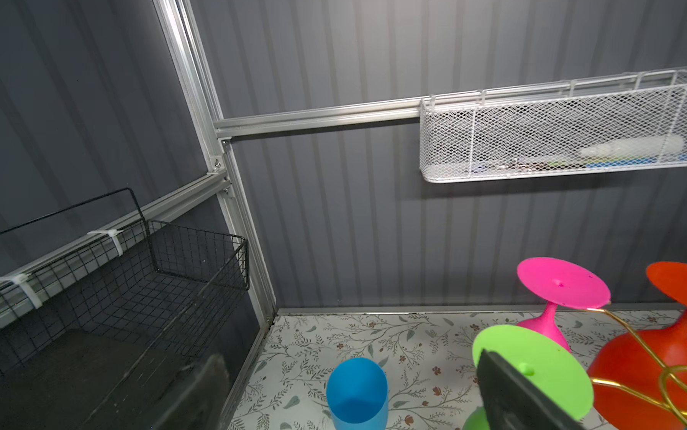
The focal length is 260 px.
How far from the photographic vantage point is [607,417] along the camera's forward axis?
281mm

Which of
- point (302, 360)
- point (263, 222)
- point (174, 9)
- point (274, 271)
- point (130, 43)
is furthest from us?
point (274, 271)

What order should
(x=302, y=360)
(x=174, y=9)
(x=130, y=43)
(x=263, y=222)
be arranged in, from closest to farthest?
(x=130, y=43) < (x=174, y=9) < (x=302, y=360) < (x=263, y=222)

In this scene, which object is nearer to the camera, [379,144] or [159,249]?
[159,249]

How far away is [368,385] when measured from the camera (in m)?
0.374

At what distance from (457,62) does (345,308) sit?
579mm

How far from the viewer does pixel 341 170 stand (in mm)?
570

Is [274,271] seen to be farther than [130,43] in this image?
Yes

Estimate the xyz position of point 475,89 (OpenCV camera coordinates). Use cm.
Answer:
(24.4, -21.6, 47.1)

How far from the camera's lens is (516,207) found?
1.798 feet

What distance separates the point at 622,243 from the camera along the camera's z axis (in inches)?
21.51

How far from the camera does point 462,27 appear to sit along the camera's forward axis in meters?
0.437

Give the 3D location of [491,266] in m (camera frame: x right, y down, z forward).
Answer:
(0.361, 0.118, 0.614)

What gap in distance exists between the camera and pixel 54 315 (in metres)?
0.285

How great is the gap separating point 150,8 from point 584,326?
1.020 meters

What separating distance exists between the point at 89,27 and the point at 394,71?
447 mm

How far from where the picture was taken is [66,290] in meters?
0.296

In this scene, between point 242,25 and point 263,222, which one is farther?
point 263,222

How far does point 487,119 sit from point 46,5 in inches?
22.12

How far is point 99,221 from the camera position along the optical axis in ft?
1.131

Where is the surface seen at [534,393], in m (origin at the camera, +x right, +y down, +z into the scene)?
(0.053, 0.046, 0.069)

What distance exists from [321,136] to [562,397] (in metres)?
0.505

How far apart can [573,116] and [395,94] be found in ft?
0.919
